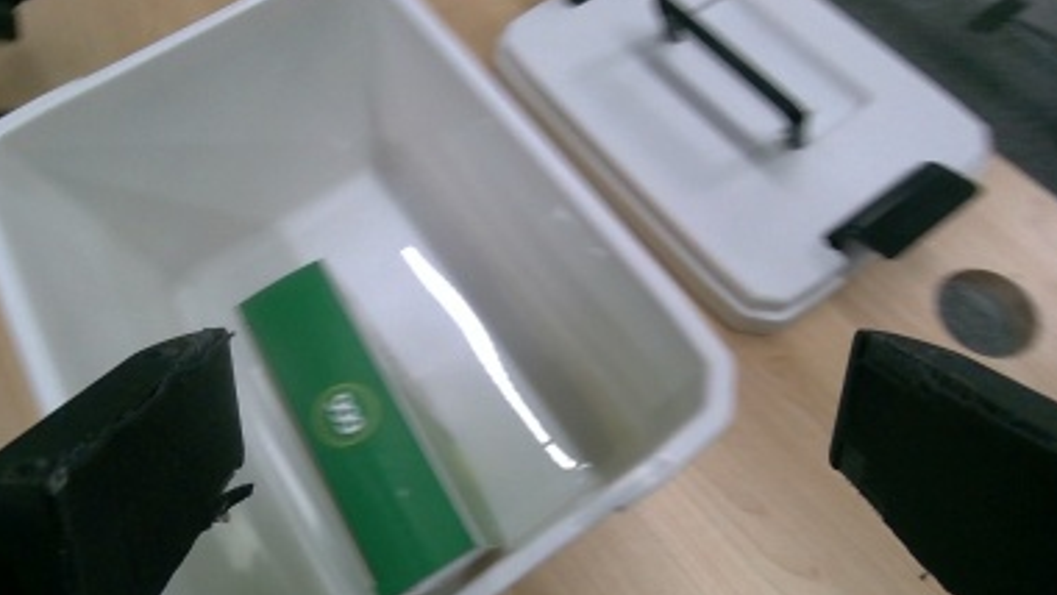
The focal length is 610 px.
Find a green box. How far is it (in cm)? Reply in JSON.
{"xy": [362, 440], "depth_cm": 25.3}
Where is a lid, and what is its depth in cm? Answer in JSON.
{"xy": [746, 134], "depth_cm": 32.1}
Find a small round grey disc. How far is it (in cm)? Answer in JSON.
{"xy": [986, 312], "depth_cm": 30.9}
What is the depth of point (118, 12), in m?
0.414
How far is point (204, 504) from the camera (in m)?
0.080
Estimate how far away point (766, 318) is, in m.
0.296
